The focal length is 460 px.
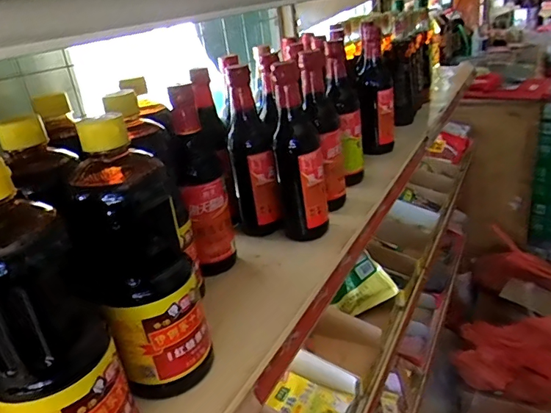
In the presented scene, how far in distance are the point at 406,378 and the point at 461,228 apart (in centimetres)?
73.9

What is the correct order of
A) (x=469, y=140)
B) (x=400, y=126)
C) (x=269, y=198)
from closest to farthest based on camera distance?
(x=269, y=198) < (x=400, y=126) < (x=469, y=140)

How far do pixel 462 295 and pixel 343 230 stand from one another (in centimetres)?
117.5

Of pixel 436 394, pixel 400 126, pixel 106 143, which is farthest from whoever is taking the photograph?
pixel 436 394

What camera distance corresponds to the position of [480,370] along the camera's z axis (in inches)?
52.17

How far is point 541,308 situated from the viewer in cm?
143.8

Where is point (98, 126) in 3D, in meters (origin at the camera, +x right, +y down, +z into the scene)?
(-0.130, -0.058, 0.337)

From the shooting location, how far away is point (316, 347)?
90.4 centimetres

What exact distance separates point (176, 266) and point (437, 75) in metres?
1.71

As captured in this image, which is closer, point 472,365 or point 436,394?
point 472,365

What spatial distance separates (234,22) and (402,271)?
2.142ft

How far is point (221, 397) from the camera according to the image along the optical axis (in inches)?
16.18

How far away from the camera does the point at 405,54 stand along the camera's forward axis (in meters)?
1.04

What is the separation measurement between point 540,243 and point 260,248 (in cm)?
185.5

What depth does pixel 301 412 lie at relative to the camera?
740mm

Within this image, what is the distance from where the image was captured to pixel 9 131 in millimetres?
373

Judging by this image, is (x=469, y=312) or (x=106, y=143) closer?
(x=106, y=143)

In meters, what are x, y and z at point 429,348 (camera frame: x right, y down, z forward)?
(0.433, 0.400, 1.294)

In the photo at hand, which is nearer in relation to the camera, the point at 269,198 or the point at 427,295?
the point at 269,198

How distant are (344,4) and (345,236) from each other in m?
0.54

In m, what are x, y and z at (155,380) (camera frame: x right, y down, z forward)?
(-0.105, 0.152, 0.404)

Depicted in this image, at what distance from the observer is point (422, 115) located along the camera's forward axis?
1.12 m

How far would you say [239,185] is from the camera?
657 mm
